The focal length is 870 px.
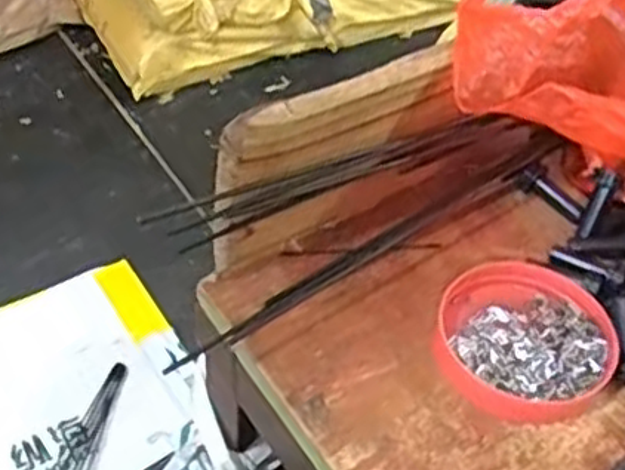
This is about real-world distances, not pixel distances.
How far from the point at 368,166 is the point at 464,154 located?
3.18 inches

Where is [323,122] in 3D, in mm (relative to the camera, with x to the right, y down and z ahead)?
(5, -52, 405)

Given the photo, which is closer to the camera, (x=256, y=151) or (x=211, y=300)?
(x=256, y=151)

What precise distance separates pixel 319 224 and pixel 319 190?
3.1cm

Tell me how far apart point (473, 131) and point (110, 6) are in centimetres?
134.5

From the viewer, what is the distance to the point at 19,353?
4.332ft

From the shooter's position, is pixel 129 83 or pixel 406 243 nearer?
pixel 406 243

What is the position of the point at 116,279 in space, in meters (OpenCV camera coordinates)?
(-0.324, 0.073, 1.416)

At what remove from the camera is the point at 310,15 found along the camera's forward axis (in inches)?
68.05

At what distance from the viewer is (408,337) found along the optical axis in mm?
424

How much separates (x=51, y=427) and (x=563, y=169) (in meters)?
0.947

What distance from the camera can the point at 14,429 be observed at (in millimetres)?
1228

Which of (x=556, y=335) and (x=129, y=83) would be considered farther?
(x=129, y=83)

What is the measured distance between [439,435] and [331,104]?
0.157 metres

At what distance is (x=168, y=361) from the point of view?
4.335 ft

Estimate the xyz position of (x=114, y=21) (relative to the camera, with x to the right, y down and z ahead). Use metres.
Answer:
(-0.385, -0.415, 1.678)

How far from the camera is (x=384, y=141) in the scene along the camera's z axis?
43.9 cm

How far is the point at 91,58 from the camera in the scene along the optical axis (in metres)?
1.760

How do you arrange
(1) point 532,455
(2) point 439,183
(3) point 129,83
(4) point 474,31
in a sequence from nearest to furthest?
(1) point 532,455 < (4) point 474,31 < (2) point 439,183 < (3) point 129,83

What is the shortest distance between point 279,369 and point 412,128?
0.140 metres

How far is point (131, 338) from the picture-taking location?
53.06 inches

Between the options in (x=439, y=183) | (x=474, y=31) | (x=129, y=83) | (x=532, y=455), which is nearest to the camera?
(x=532, y=455)

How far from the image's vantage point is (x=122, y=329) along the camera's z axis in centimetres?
135.4
